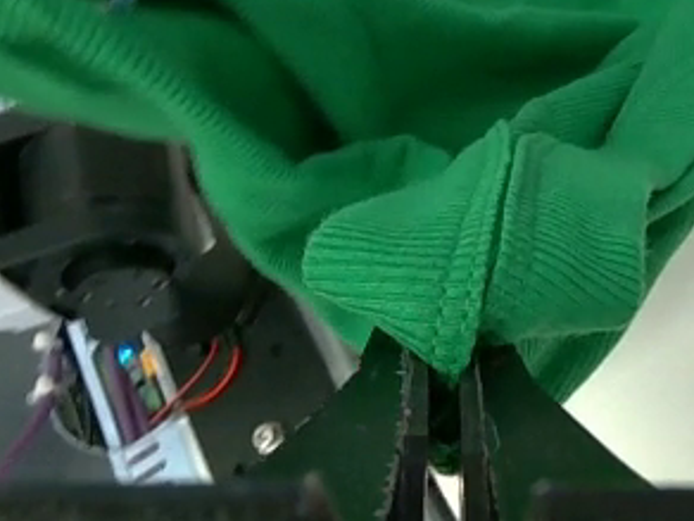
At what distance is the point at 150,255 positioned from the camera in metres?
0.363

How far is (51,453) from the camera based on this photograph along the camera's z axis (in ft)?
1.629

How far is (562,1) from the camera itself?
1.296 feet

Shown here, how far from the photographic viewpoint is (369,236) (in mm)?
119

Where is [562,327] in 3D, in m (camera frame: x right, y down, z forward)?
(0.027, 0.008, 0.117)

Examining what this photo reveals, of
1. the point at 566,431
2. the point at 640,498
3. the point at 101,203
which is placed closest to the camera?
the point at 640,498

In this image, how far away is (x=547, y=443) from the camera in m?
0.088

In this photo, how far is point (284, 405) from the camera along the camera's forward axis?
442 millimetres

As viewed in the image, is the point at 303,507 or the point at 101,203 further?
the point at 101,203

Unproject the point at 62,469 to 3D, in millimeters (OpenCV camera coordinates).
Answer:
(-141, 104, 491)

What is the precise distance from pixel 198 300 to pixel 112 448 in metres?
0.105

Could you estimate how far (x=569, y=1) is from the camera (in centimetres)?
39.5

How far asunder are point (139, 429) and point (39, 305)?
12.2 centimetres

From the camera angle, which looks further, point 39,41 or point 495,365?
point 39,41

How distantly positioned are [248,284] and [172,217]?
0.095 meters

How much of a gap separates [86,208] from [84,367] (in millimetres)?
183

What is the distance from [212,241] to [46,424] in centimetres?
17.0

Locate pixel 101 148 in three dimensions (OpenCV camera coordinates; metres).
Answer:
(-0.090, -0.042, 0.353)

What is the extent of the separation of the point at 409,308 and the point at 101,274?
0.851ft

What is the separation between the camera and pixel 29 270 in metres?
0.351

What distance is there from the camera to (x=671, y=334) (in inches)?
15.08

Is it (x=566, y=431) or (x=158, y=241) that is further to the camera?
(x=158, y=241)

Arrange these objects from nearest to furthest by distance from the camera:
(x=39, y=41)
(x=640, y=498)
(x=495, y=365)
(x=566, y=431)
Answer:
(x=640, y=498)
(x=566, y=431)
(x=495, y=365)
(x=39, y=41)
